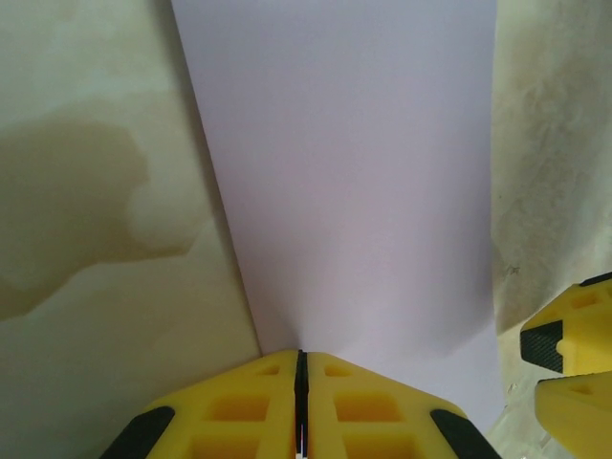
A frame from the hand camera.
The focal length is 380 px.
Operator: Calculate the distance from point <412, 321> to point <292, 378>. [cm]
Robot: 5.9
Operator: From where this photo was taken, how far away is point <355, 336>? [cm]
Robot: 10.6
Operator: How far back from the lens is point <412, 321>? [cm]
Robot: 12.1
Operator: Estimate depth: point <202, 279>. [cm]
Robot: 7.5
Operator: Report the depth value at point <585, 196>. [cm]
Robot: 18.8
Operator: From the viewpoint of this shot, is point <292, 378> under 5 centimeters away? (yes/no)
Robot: No.
